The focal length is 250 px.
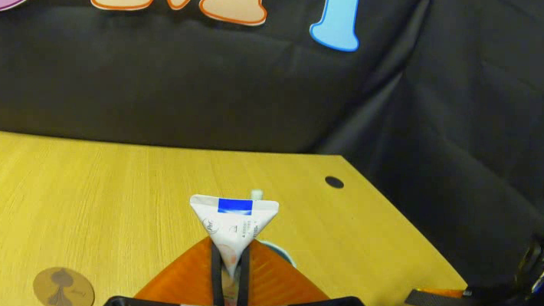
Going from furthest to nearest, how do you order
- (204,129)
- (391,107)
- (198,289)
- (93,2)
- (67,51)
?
(391,107) → (204,129) → (67,51) → (93,2) → (198,289)

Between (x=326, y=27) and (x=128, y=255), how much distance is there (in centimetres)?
65.1

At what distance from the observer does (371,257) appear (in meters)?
0.44

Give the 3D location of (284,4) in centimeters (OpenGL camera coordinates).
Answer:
(4.0, 35.7, -43.4)

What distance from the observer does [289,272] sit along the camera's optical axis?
4.11 inches

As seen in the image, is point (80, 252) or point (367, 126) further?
point (367, 126)

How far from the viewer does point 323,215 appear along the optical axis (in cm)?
53.1

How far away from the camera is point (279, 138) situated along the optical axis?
27.08 inches

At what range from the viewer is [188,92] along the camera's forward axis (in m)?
0.48

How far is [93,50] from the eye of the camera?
1.070ft

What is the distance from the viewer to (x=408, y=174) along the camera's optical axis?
29.72 inches

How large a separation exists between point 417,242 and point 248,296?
64.4 cm

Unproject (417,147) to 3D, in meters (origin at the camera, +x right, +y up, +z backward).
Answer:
(0.495, 0.011, -0.727)

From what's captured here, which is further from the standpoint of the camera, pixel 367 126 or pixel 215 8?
pixel 367 126

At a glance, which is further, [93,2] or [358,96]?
[358,96]

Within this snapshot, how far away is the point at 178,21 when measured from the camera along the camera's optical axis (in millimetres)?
372

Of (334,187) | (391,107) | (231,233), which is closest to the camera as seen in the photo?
(231,233)

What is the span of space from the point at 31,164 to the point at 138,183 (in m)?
0.24

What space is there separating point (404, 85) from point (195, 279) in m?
0.88

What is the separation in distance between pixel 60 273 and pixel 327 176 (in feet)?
2.17

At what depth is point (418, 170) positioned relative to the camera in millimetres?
720

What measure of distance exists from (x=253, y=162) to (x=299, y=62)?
1.009ft

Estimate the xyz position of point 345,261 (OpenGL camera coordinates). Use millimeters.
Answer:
(146, -232, -412)
